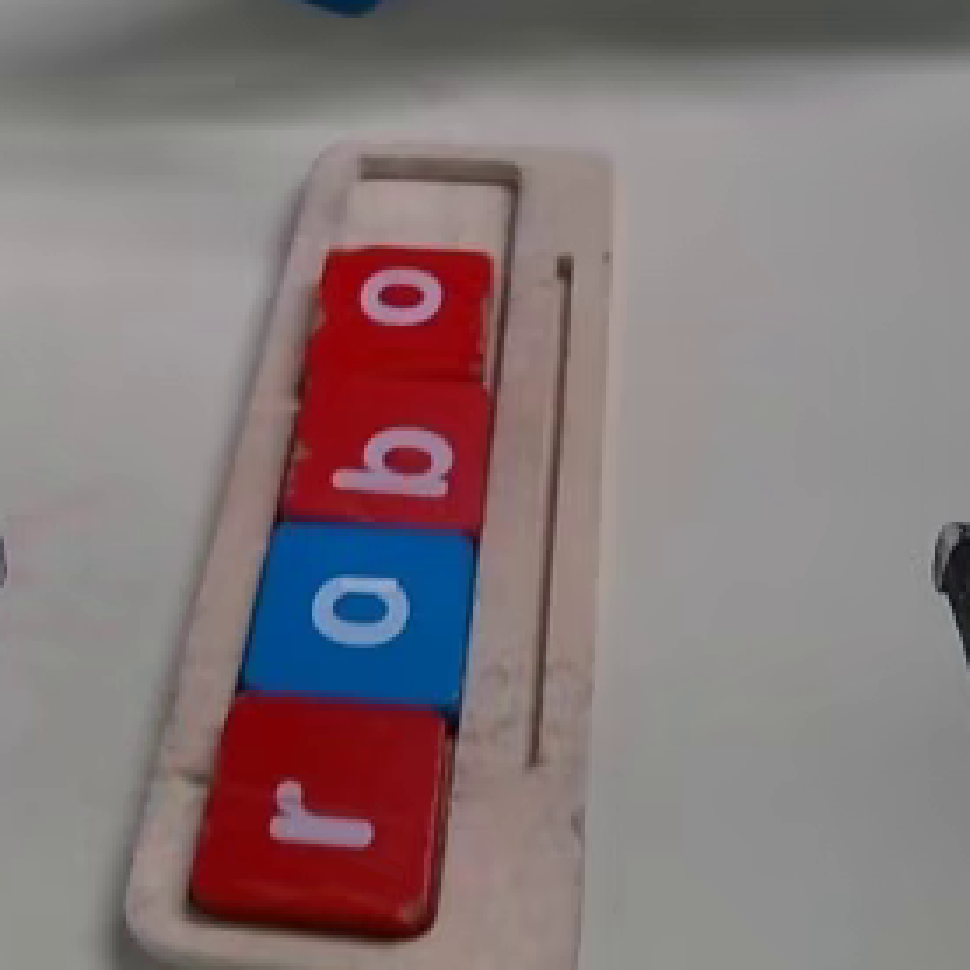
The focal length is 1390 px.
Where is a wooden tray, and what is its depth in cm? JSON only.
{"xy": [499, 954], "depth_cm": 17.5}
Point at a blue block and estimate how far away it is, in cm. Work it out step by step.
Location: (365, 604)
Edges: (256, 603), (465, 622)
Size in the image = √((465 − 256)² + (622 − 603)²) = 210 px
True size ≈ 3.1 cm
Depth = focal length × true size ÷ size in the image = 1390 × 3.1 ÷ 210 = 20.5 cm
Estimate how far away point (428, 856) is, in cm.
17.8
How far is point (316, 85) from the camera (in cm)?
30.1
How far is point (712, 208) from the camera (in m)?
0.27
